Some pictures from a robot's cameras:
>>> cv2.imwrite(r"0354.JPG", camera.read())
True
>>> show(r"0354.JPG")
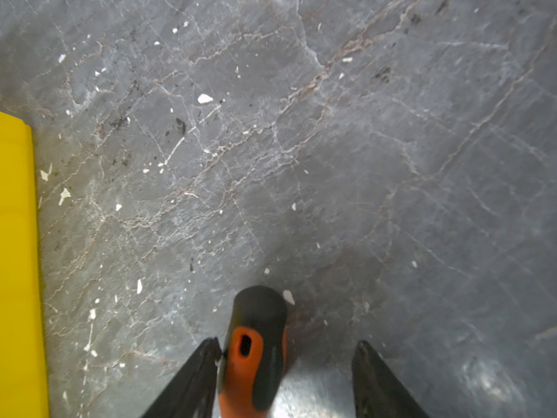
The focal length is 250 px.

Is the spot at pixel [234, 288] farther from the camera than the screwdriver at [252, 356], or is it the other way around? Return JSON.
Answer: {"answer": "spot at pixel [234, 288]"}
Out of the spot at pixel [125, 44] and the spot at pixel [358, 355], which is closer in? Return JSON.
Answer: {"answer": "spot at pixel [358, 355]"}
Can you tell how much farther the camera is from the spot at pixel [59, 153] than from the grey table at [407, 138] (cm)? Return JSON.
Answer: {"answer_cm": 6.6}
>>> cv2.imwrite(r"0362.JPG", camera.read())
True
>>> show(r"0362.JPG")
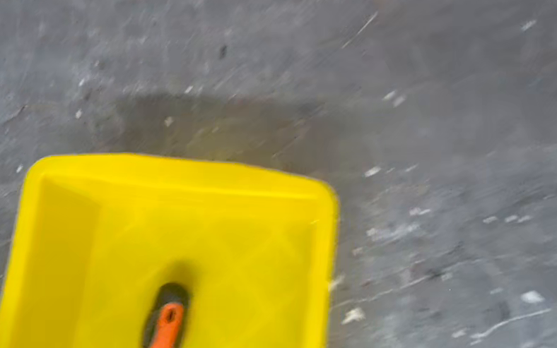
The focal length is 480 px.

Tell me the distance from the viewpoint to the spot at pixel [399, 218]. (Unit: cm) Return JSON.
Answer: {"answer_cm": 31.2}
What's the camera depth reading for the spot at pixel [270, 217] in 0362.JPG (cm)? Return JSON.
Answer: {"answer_cm": 31.4}
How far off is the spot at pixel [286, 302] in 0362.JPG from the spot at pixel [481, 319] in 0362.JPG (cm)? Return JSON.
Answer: {"answer_cm": 12.1}
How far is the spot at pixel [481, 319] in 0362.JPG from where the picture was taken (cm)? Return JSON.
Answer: {"answer_cm": 29.4}
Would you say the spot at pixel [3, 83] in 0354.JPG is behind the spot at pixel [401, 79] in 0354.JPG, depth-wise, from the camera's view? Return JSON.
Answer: {"answer": true}
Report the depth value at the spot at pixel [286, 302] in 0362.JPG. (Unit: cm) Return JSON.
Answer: {"answer_cm": 30.9}
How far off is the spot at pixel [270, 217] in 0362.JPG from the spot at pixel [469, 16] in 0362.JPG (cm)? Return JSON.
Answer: {"answer_cm": 19.6}
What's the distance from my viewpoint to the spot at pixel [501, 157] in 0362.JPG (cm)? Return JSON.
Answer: {"answer_cm": 31.1}
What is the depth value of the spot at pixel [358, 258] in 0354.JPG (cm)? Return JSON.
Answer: {"answer_cm": 10.6}
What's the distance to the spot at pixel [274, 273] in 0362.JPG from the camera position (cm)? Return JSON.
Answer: {"answer_cm": 31.3}
